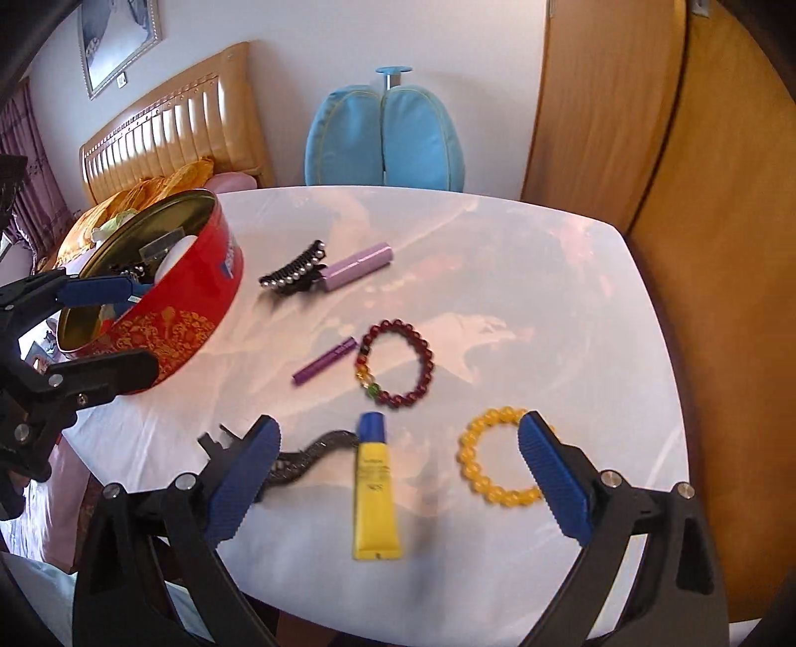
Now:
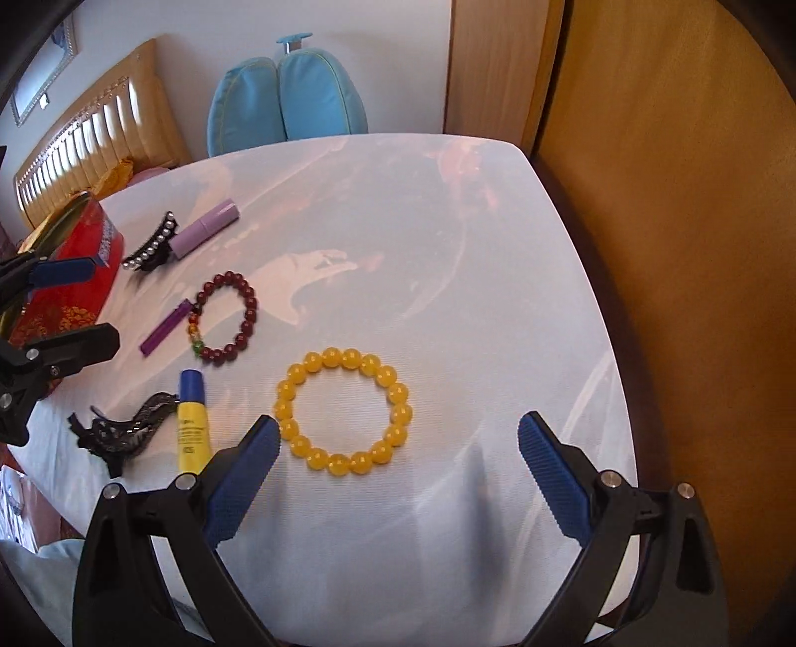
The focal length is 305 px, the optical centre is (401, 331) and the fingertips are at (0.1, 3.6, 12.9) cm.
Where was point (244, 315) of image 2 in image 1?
[422, 366]
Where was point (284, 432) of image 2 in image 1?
[470, 472]
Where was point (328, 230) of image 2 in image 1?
[484, 295]
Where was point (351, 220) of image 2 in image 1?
[503, 290]
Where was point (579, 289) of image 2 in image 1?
[666, 374]
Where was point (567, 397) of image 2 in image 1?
[653, 455]
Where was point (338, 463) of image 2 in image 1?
[514, 498]
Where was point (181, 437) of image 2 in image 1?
[363, 474]
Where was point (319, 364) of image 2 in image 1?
[497, 419]
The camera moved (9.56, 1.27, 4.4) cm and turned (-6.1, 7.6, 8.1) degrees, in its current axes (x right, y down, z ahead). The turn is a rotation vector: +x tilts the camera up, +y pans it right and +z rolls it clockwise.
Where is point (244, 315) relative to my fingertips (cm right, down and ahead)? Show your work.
In image 1: (422, 366)
Lens distortion: too large to triangulate
Estimated depth ≈ 19.0 cm
Right of the camera ≈ -10.8 cm
Down from the camera ≈ -1.1 cm
From the fingertips = (right, down, depth) − fingertips = (-10.8, -1.1, 19.0) − (0.1, 3.6, 12.9) = (-10.9, -4.7, 6.1) cm
Would the fingertips close on that exact spot? no
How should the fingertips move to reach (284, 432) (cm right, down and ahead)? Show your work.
In image 1: (470, 472)
Lens distortion: too large to triangulate
Estimated depth ≈ 15.1 cm
Right of the camera ≈ -6.4 cm
Down from the camera ≈ 5.5 cm
From the fingertips = (right, down, depth) − fingertips = (-6.4, 5.5, 15.1) − (0.1, 3.6, 12.9) = (-6.5, 1.9, 2.2) cm
Would the fingertips close on that exact spot? no
